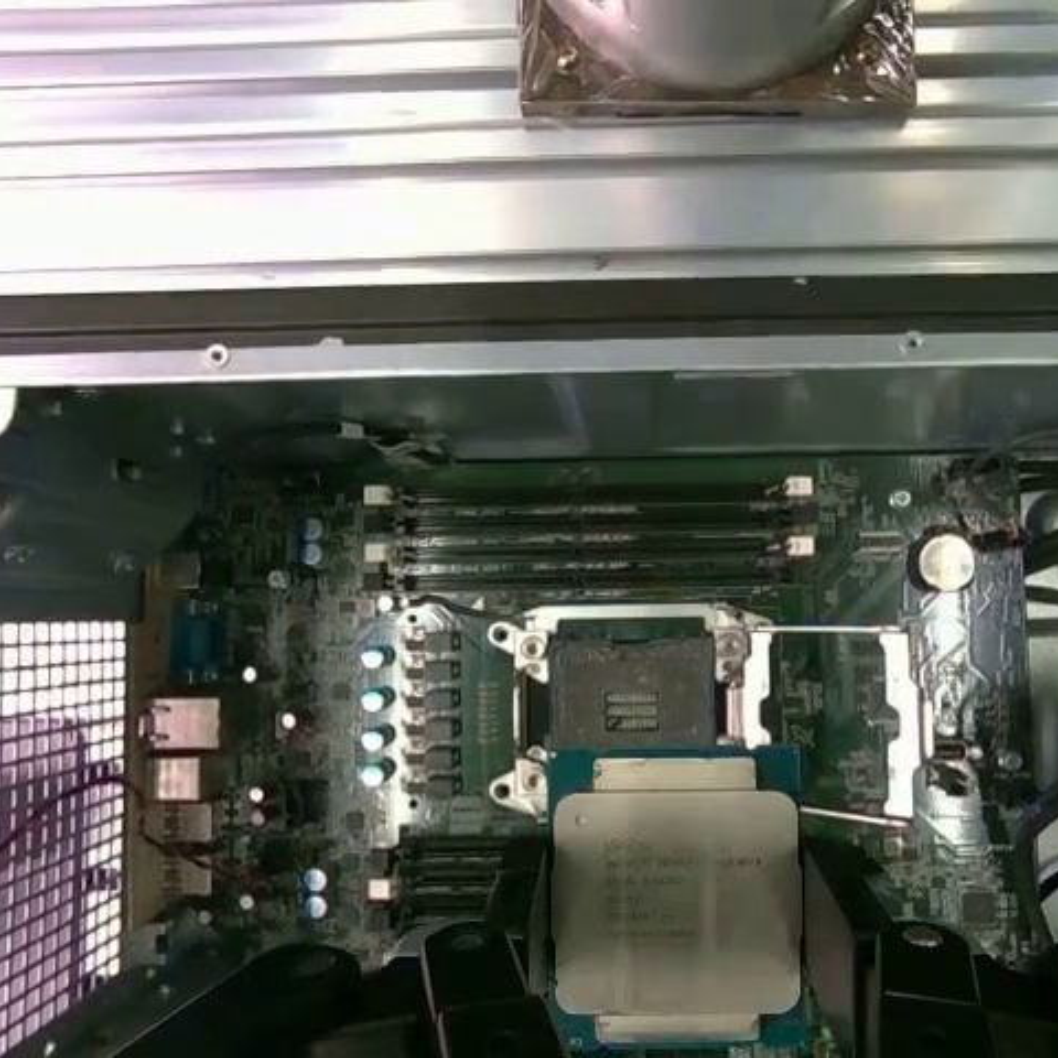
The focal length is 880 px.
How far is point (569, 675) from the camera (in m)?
0.312
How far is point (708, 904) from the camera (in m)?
0.151
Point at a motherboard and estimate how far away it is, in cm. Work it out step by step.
Position in the image: (404, 640)
Opposite edges: (148, 715), (1025, 707)
Apparent span = √((1025 − 148)² + (715 − 707)²) = 877 px
True span ≈ 30.2 cm
Depth = focal length × true span ÷ apparent span = 880 × 30.2 ÷ 877 = 30.3 cm
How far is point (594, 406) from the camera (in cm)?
25.0
